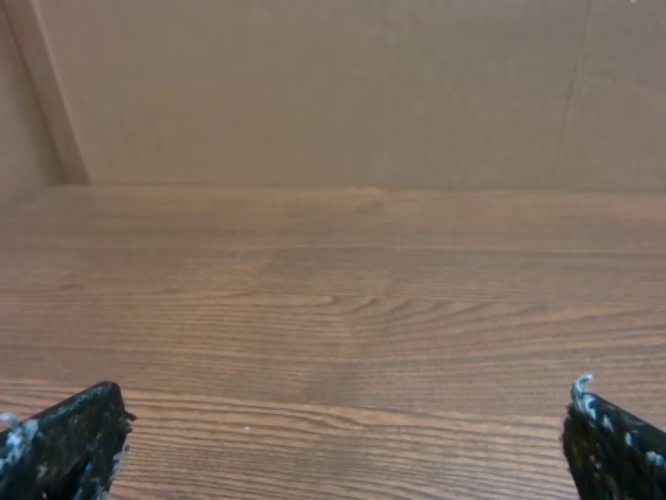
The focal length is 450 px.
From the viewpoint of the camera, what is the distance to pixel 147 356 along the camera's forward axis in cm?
36.0

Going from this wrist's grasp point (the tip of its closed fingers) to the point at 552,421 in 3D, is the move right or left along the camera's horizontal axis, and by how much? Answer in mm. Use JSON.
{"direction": "right", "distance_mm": 137}

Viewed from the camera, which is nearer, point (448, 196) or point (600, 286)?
point (600, 286)

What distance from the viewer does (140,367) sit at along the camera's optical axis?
13.75 inches

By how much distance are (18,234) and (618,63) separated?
74.3 centimetres

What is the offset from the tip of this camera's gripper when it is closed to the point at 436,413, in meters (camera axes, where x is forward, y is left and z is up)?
(0.196, -0.065, -0.073)

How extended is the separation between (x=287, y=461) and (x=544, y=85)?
498 mm

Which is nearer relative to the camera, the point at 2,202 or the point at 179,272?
the point at 179,272

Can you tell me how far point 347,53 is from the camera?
0.55 meters

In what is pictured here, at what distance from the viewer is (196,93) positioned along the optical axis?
1.975ft

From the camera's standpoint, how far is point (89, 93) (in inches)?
24.67

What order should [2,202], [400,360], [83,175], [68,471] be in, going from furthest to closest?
[83,175], [2,202], [400,360], [68,471]

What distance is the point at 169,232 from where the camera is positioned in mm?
542

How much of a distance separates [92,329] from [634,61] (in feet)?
2.06

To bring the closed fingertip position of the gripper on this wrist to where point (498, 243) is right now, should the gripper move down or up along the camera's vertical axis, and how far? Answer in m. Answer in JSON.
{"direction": "up", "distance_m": 0.041}

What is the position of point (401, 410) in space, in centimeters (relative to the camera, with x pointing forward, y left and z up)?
(29.6, -4.6, -10.6)

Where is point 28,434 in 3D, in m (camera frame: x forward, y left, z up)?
(0.071, 0.047, -0.028)

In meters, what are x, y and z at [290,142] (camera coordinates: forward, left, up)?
(0.613, 0.057, 0.145)

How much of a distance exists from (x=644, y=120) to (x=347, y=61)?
367 millimetres

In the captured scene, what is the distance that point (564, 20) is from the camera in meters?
0.49

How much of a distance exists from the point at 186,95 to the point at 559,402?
1.826 feet

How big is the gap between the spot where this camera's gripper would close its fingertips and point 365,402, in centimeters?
22.1

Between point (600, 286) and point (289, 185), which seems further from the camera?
point (289, 185)

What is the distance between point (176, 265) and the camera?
0.47 metres

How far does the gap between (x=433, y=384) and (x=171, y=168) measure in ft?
1.67

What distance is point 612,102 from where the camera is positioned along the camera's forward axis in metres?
0.52

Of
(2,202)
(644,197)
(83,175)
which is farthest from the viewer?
(83,175)
